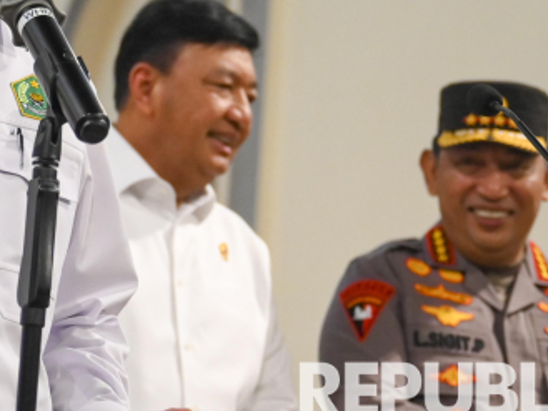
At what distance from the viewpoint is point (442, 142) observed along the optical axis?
10.1 feet

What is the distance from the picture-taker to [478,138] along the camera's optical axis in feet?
9.84

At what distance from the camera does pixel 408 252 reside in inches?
121

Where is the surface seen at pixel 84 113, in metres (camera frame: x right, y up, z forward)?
(-0.20, 0.09, 1.49)

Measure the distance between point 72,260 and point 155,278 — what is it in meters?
0.83

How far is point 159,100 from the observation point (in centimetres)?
297

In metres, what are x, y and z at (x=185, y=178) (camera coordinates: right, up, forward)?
(-0.18, 0.05, 2.95)

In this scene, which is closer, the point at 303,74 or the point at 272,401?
the point at 272,401

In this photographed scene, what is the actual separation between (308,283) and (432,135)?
701 millimetres

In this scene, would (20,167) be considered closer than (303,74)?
Yes

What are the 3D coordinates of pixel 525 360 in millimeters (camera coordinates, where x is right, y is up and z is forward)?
(501, -308, 2910)

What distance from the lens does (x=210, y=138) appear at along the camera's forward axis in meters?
2.94

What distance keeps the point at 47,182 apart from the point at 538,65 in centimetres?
364

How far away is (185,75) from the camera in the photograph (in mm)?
2959

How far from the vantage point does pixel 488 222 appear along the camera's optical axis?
2.99 meters

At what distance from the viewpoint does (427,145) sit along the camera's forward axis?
5.09m

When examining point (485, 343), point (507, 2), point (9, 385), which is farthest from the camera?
point (507, 2)

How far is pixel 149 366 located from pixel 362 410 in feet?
1.48

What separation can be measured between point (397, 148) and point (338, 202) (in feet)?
0.94

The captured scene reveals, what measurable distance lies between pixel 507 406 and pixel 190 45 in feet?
3.18

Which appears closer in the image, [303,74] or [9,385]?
[9,385]

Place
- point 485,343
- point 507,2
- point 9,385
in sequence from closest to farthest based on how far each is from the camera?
point 9,385 → point 485,343 → point 507,2

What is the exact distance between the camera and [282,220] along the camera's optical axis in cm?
532
